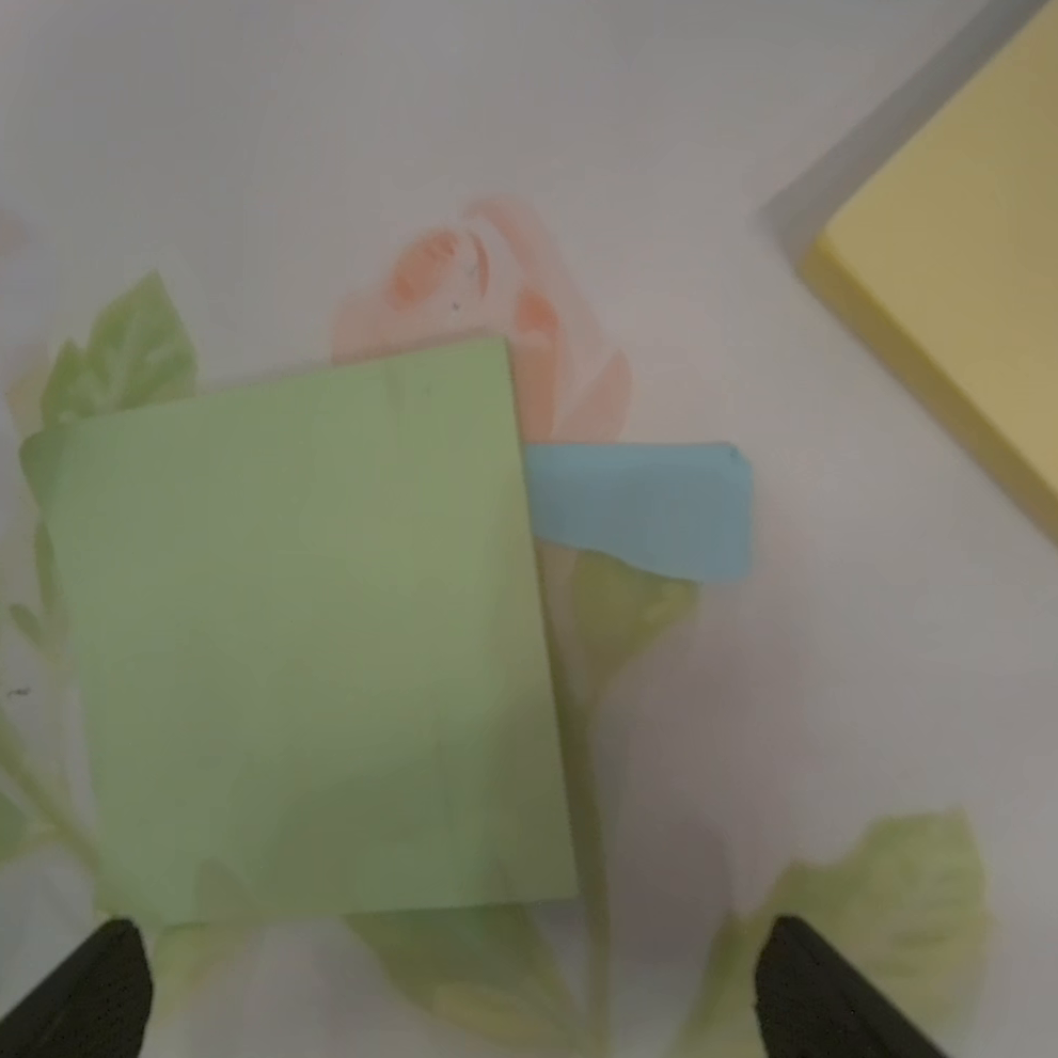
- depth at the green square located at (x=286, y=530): 12.1 centimetres
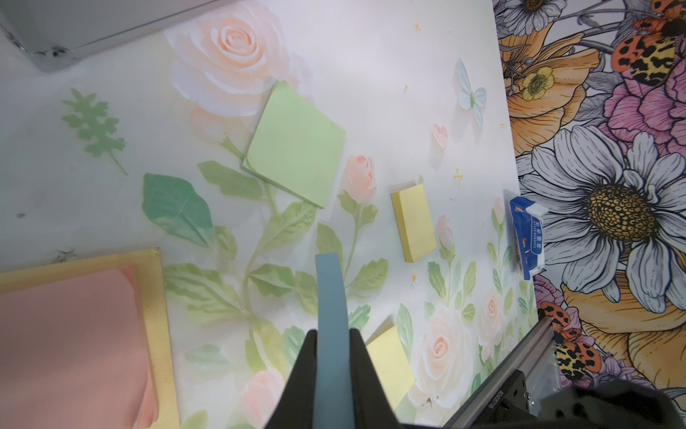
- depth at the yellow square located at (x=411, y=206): 28.2 centimetres
